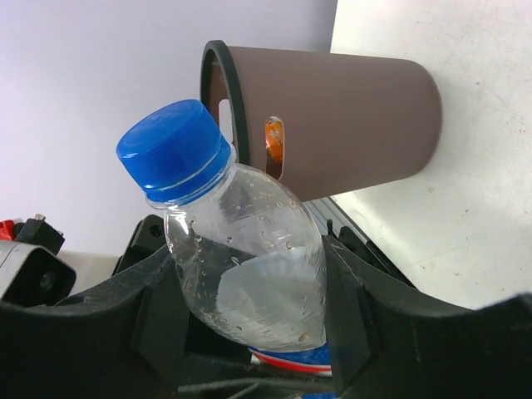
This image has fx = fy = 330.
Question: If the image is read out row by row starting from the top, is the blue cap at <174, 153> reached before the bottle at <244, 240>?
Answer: yes

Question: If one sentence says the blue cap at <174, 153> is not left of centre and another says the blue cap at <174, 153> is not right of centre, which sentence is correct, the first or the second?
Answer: the second

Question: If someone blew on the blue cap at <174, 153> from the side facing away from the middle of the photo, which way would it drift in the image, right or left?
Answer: right

